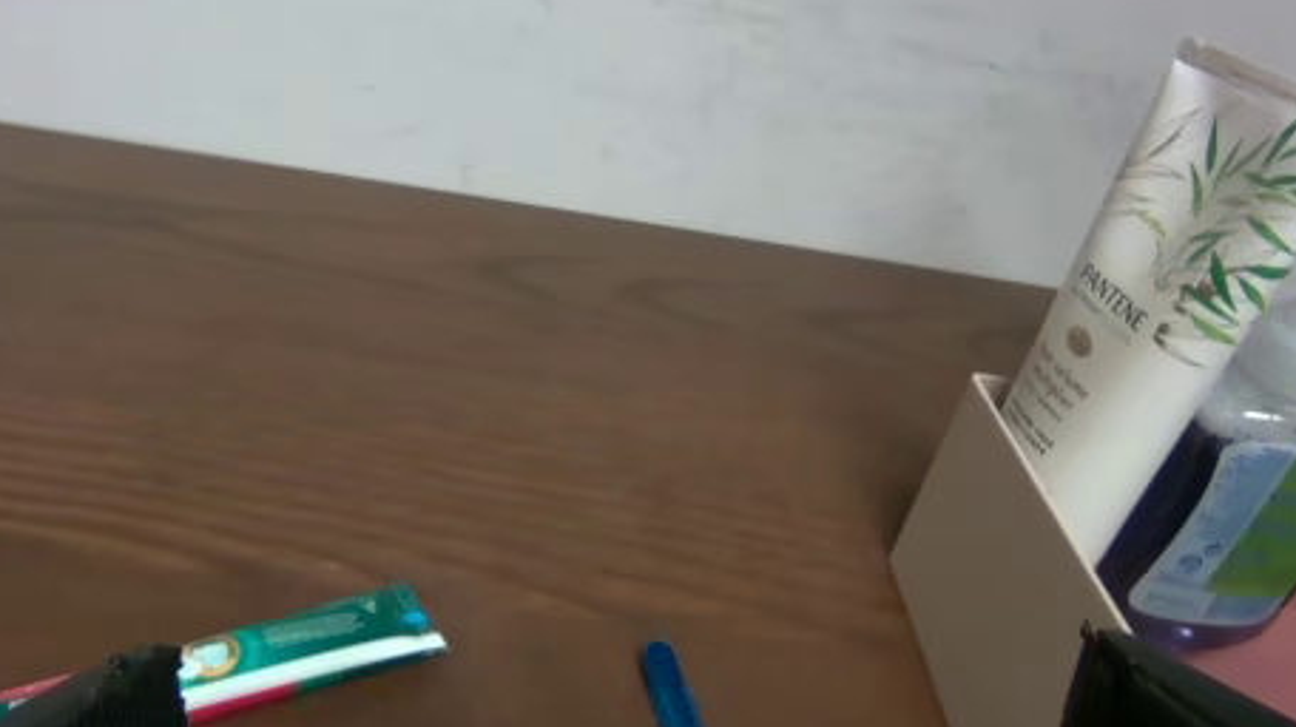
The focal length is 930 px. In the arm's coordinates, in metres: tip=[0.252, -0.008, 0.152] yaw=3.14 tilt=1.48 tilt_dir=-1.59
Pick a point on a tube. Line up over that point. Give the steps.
Tube: at (1249, 149)
Spot straight below the gripper: below the image
Gap right in the image ≈ 0.162 m
Gap up in the image ≈ 0.165 m
Image right, in the arm's axes = (cos(yaw), sin(yaw)) = (cos(3.14), sin(3.14)) = (-1.000, 0.002)
Image up, in the arm's axes = (-sin(yaw), cos(yaw)) = (-0.002, -1.000)
Move = gap right · image right + gap up · image up = 0.162 · (-1.000, 0.002) + 0.165 · (-0.002, -1.000) = (-0.162, -0.165) m
New position = tip + move = (0.252, -0.008) + (-0.162, -0.165) = (0.090, -0.173) m
Length of the move = √((-0.162)² + (-0.165)²) = 0.231 m
Lined up already (within 0.02 m)? 0.231 ≥ 0.02, so no
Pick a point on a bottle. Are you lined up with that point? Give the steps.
Bottle: at (1294, 444)
Spot straight below the gripper: below the image
Gap right in the image ≈ 0.218 m
Gap up in the image ≈ 0.156 m
Image right, in the arm's axes = (cos(yaw), sin(yaw)) = (cos(3.14), sin(3.14)) = (-1.000, 0.002)
Image up, in the arm's axes = (-sin(yaw), cos(yaw)) = (-0.002, -1.000)
Move = gap right · image right + gap up · image up = 0.218 · (-1.000, 0.002) + 0.156 · (-0.002, -1.000) = (-0.218, -0.156) m
New position = tip + move = (0.252, -0.008) + (-0.218, -0.156) = (0.034, -0.164) m
Length of the move = √((-0.218)² + (-0.156)²) = 0.268 m
Lined up (within 0.02 m)? 0.268 ≥ 0.02, so no
